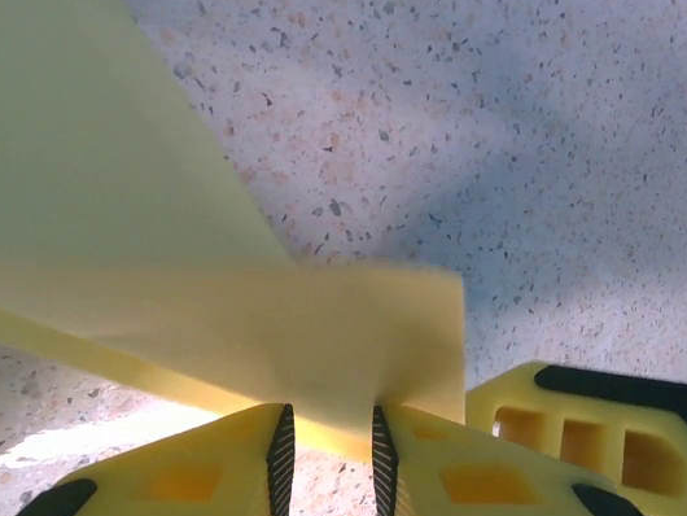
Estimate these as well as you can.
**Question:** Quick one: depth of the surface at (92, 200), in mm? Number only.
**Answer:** 100

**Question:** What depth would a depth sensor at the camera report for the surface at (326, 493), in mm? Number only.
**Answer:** 154

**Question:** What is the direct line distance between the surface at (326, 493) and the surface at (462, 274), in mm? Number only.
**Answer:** 83

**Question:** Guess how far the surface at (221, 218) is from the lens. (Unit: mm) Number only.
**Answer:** 118

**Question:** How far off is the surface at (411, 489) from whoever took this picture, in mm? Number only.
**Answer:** 63

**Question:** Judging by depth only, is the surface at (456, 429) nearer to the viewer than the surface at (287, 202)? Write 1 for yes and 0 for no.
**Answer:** 1

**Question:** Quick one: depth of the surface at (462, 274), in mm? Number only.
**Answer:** 177

